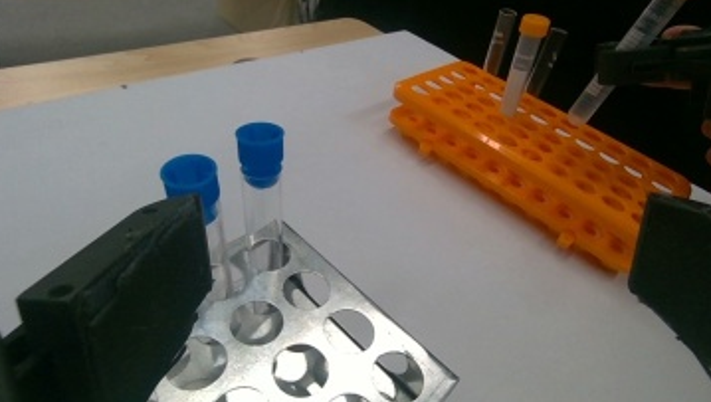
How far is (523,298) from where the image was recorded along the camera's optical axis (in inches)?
11.21

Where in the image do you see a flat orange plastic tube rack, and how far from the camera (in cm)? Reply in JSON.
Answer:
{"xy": [537, 161], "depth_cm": 32.3}

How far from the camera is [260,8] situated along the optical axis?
187.9 centimetres

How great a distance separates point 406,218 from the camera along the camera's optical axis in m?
0.323

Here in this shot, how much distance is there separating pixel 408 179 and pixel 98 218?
0.224 m

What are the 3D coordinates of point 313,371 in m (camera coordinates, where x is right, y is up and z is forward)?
(-0.014, -0.059, 0.150)

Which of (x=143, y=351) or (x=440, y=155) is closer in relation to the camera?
(x=143, y=351)

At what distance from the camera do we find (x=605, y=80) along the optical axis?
0.287 metres

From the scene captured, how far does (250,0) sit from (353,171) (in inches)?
71.99

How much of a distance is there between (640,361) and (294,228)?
0.239 metres

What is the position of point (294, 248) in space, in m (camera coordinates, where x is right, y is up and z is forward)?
(-0.026, -0.020, 0.185)

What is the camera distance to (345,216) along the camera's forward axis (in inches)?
12.33

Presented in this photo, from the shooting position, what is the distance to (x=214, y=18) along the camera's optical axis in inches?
81.66

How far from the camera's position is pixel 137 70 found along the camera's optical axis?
0.444 m

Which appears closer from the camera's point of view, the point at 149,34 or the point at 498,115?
the point at 498,115

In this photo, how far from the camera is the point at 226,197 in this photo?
30.5cm

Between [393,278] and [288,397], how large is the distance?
0.490 feet

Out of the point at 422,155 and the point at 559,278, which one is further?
the point at 422,155
